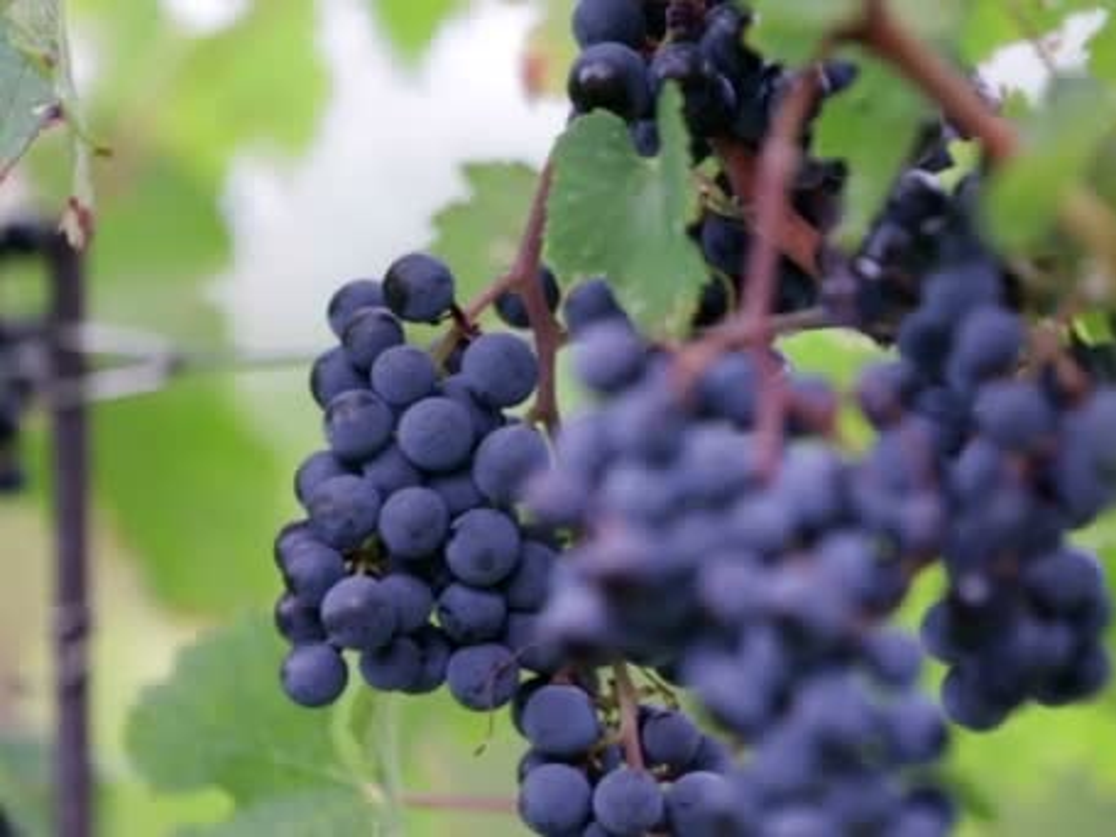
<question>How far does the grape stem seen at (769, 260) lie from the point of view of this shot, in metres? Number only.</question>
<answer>0.609</answer>
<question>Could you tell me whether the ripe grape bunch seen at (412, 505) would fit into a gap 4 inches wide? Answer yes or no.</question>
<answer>yes</answer>
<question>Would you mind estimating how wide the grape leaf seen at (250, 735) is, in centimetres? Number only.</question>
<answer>8.2</answer>
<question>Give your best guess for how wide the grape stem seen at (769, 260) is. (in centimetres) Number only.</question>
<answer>0.5</answer>
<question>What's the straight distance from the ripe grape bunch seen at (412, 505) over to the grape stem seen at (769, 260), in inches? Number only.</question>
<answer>7.2</answer>
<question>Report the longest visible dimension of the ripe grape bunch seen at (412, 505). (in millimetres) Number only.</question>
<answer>102</answer>
